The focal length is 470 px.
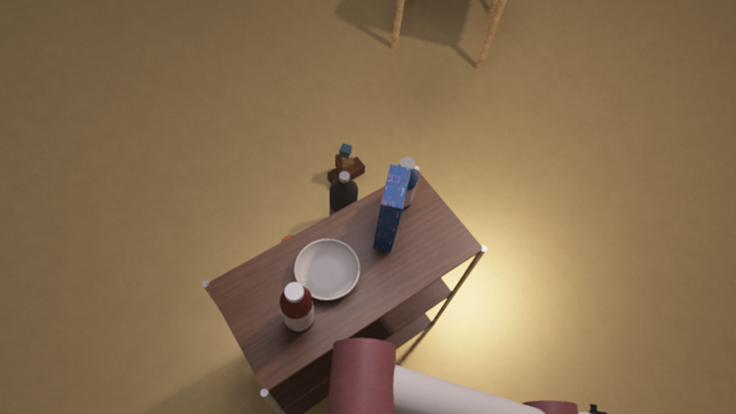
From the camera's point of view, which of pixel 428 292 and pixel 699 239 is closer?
pixel 428 292

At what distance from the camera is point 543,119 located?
1932 millimetres

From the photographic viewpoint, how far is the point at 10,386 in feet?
4.299

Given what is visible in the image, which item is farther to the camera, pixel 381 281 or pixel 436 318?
pixel 436 318

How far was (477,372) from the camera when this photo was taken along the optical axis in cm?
141.5

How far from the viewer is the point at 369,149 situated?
1.798 m

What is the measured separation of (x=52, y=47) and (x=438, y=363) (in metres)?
1.966

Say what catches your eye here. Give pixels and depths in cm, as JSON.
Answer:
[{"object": "box", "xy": [391, 207], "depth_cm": 80.6}, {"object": "bowl", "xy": [327, 269], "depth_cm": 93.0}, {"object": "bottle", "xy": [297, 308], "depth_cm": 76.5}]

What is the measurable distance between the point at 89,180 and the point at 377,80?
1.154 meters

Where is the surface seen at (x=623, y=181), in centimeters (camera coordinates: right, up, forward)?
(98.2, 9.6, 180.3)

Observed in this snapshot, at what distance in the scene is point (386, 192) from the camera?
0.817 meters

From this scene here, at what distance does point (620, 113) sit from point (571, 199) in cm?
52.8

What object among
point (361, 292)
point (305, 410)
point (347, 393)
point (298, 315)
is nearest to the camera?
point (347, 393)

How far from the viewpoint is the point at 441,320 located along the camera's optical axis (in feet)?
4.876

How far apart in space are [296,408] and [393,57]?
1.452m

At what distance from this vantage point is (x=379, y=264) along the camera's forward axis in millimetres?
947

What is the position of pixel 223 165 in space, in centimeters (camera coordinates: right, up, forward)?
(-52.9, 15.1, 171.6)

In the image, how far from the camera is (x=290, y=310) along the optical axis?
2.521 ft
